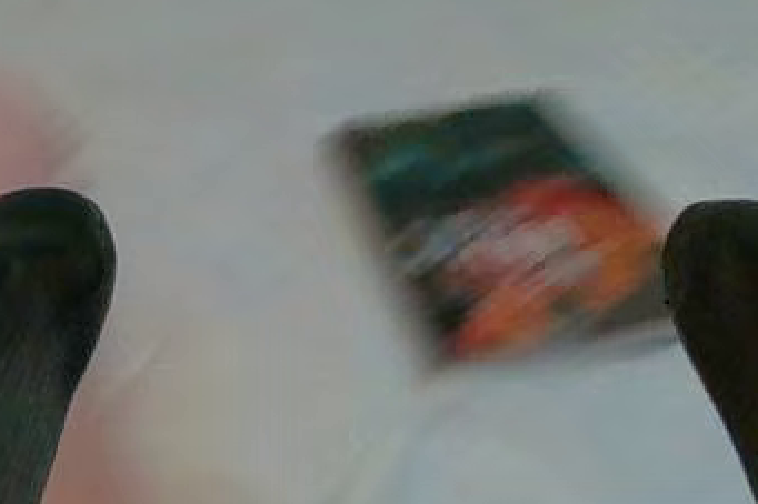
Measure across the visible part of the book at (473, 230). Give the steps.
Physical size ≈ 14.5 cm
Endpoints: (382, 250), (634, 195)
Apparent size = √((634 − 382)² + (250 − 195)²) = 258 px
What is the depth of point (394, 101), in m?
0.619
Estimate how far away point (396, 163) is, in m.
0.532
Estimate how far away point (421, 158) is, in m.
0.535
